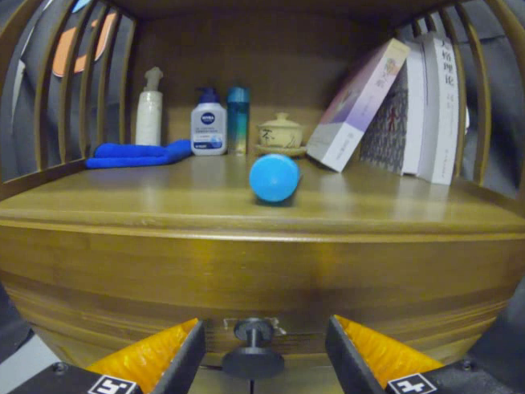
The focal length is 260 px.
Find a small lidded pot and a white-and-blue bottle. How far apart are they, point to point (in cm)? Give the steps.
Small lidded pot: pixel (280, 132), depth ≈ 37.2 cm
White-and-blue bottle: pixel (209, 125), depth ≈ 38.9 cm
Gap across the image ≈ 11.8 cm
Depth gap = 38.9 − 37.2 = 1.7 cm
Total distance = √(gap across the image² + depth gap²) = √(11.8² + 1.7²) = 11.9 cm
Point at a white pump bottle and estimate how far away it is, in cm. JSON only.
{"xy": [149, 115], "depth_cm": 37.2}
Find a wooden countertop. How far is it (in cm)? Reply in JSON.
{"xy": [147, 203], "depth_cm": 15.5}
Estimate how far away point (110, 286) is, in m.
0.14
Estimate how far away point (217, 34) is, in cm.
35.1
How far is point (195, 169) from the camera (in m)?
0.29
